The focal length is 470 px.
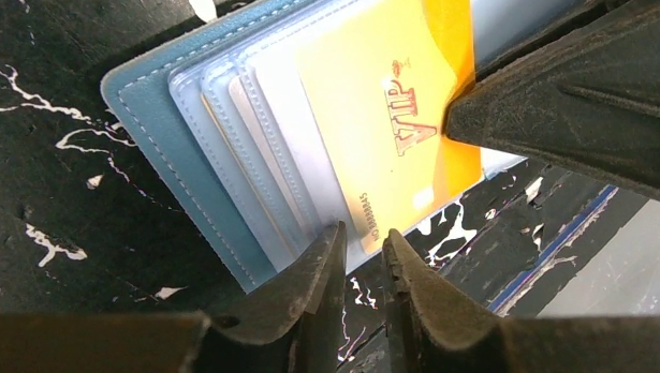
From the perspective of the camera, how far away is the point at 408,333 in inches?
3.08

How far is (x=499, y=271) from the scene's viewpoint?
9.66 inches

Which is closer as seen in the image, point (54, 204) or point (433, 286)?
point (433, 286)

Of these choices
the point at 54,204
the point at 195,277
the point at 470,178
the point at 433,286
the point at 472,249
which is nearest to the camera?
the point at 433,286

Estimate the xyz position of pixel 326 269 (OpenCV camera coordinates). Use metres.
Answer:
(0.000, 0.019, 0.107)

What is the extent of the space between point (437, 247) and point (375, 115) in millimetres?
91

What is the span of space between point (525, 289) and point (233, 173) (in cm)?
21.4

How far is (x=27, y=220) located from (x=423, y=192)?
113 mm

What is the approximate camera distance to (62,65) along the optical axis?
99mm

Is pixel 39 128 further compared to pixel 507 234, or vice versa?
pixel 507 234

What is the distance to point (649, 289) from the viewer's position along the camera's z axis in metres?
0.431

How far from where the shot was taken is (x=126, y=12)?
0.100m

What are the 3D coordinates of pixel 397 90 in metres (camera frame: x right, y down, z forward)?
(0.020, -0.028, 0.132)

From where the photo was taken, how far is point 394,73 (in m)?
0.128

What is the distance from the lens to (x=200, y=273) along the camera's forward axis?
144 millimetres

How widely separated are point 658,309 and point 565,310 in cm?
25.8

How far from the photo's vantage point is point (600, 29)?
0.112 m

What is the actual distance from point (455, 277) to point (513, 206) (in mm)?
45

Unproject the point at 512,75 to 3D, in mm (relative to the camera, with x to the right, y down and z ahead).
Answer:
(52, -32, 127)

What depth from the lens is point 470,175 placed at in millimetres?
168

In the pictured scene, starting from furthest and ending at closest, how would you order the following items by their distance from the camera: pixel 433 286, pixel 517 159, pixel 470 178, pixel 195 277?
pixel 517 159 > pixel 470 178 > pixel 195 277 > pixel 433 286
